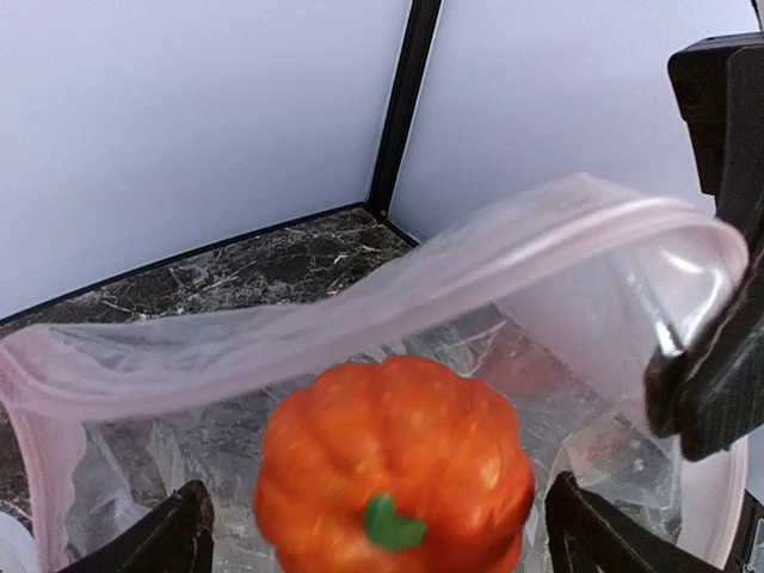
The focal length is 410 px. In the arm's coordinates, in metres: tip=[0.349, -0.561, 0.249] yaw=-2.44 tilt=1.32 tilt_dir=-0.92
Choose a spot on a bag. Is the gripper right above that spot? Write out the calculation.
Bag: pixel (112, 432)
Spot straight below the gripper: (381, 505)
Gap right in the picture ≈ -0.194 m
Gap up in the picture ≈ 0.113 m
Picture right, in the arm's axes = (cos(yaw), sin(yaw)) = (cos(-2.44), sin(-2.44)) = (-0.764, -0.645)
Picture up, in the arm's axes = (-sin(yaw), cos(yaw)) = (0.645, -0.764)
Move = gap right × picture right + gap up × picture up = -0.194 × (-0.764, -0.645) + 0.113 × (0.645, -0.764) = (0.221, 0.039) m
Target = tip + move = (0.349, -0.561) + (0.221, 0.039) = (0.570, -0.522) m
Length of the move = √(0.221² + 0.039²) = 0.224 m
Lined up (within 0.02 m)? 0.224 ≥ 0.02, so no
